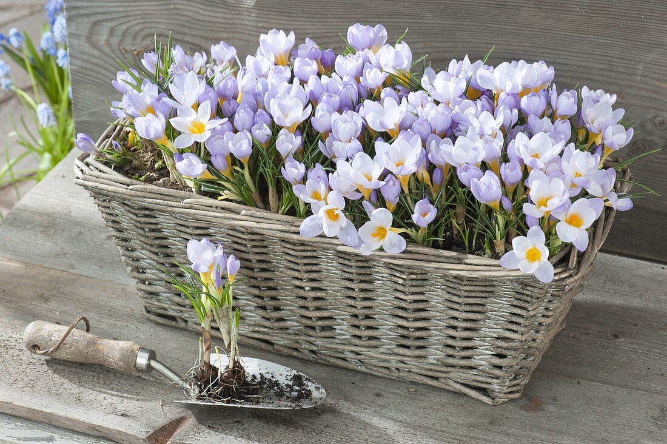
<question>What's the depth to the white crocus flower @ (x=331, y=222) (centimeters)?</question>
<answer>77.9</answer>
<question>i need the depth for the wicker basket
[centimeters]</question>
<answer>85.1</answer>
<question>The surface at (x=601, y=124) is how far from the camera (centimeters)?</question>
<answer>82.3</answer>
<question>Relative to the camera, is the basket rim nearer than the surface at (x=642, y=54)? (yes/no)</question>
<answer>Yes.</answer>
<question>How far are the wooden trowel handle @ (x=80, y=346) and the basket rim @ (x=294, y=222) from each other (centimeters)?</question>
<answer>23.4</answer>
